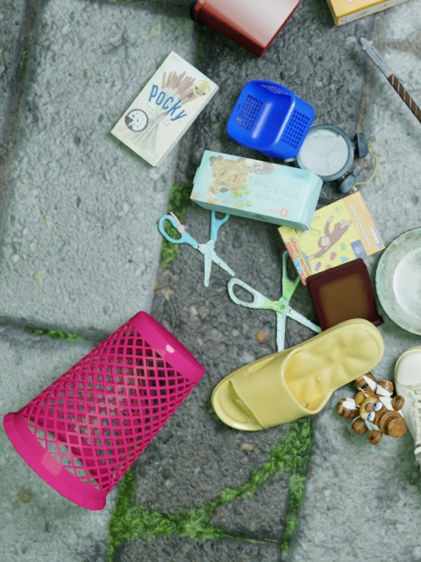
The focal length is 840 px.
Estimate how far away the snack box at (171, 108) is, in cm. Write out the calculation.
Edge pixels: (195, 67), (131, 150)
Actual span parallel to the image plane: about 15.1 cm
Apparent span = sqrt((195 - 131)^2 + (150 - 67)^2) = 105 px
Depth = focal length * actual span / apparent span = 840 * 15.1 / 105 = 120.8 cm
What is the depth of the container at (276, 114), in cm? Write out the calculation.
Edge pixels: (236, 100), (307, 133)
Actual span parallel to the image plane: about 11.0 cm
Apparent span = sqrt((307 - 236)^2 + (133 - 100)^2) = 78 px
Depth = focal length * actual span / apparent span = 840 * 11.0 / 78 = 118.5 cm
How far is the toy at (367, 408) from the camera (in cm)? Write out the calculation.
Edge pixels: (353, 381), (402, 435)
Actual span parallel to the image plane: about 10.3 cm
Apparent span = sqrt((402 - 353)^2 + (435 - 381)^2) = 73 px
Depth = focal length * actual span / apparent span = 840 * 10.3 / 73 = 118.5 cm
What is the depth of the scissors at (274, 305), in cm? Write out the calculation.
Edge pixels: (282, 253), (319, 333)
Actual span parallel to the image plane: about 12.7 cm
Apparent span = sqrt((319 - 282)^2 + (333 - 253)^2) = 88 px
Depth = focal length * actual span / apparent span = 840 * 12.7 / 88 = 121.2 cm
